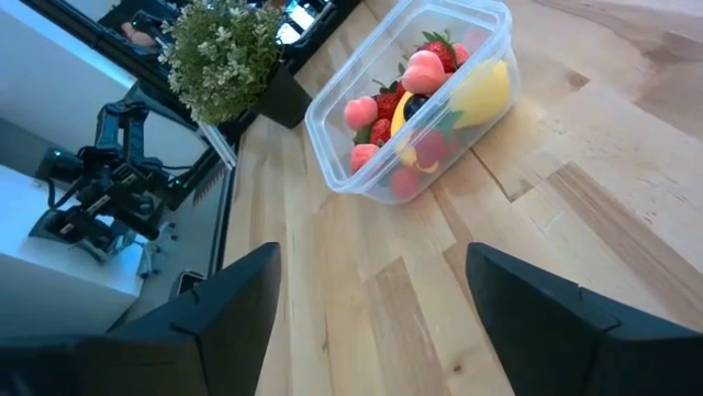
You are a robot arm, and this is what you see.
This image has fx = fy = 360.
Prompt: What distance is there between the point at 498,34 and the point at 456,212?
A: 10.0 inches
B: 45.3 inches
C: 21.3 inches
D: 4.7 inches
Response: D

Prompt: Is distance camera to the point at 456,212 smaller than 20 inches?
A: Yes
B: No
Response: A

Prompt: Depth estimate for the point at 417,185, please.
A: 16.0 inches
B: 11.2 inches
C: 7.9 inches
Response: B

